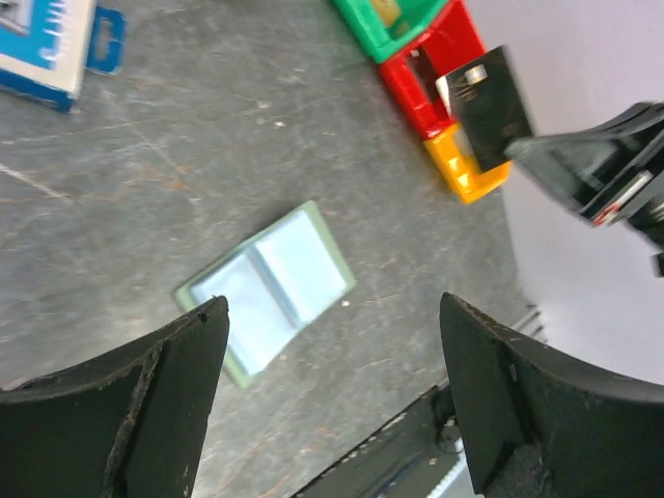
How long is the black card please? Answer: 7.0 cm.
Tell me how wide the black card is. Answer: 4.8 cm.
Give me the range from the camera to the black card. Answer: 31.7 cm.
